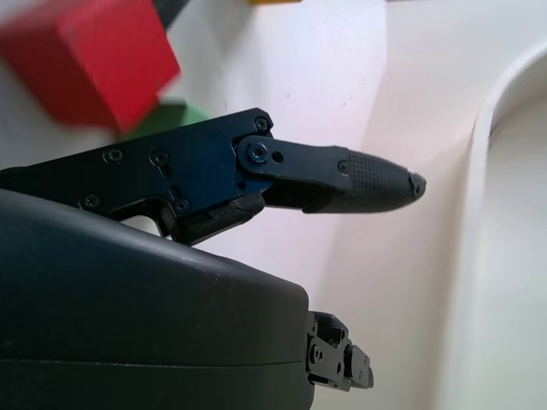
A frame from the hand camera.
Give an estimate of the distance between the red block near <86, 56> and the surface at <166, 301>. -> approx 11.7cm
